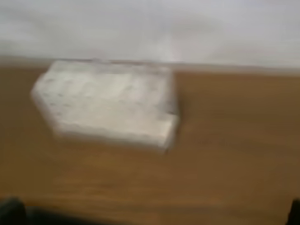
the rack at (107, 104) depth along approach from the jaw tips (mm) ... 251
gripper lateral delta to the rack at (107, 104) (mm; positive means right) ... -69
